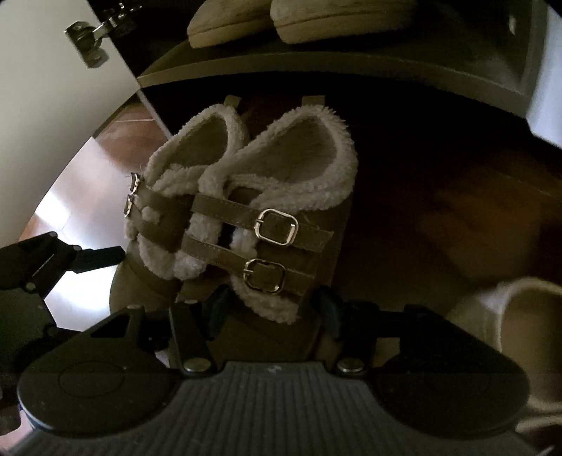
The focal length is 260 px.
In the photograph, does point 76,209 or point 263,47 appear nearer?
point 263,47

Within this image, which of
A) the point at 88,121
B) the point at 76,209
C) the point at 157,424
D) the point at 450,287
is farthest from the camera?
the point at 76,209

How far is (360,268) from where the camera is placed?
0.634ft

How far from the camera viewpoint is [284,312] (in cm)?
11.8

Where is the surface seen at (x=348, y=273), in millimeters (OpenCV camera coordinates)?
(56, 37, 193)

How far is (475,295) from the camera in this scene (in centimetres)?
15.0

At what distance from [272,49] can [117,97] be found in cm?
21.2

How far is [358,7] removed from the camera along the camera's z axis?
4.63 inches

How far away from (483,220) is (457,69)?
0.136m

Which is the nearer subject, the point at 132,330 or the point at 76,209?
the point at 132,330

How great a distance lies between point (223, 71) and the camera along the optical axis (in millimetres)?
194

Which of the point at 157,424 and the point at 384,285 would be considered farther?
the point at 384,285

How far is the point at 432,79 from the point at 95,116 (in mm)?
327

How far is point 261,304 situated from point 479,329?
0.523 feet

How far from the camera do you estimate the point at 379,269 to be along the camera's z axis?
0.188m

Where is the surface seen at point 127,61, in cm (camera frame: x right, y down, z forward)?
(-18.5, -20.3, 24.2)

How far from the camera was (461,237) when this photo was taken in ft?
0.582

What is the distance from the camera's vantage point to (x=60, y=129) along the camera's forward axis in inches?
7.86

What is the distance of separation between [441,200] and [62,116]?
39.3 cm

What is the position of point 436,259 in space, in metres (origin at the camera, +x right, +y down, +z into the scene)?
(0.125, 0.027, 0.177)

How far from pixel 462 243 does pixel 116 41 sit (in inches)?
16.58

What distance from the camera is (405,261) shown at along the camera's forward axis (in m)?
0.185

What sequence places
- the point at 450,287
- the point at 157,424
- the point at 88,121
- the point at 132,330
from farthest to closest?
the point at 88,121, the point at 450,287, the point at 132,330, the point at 157,424
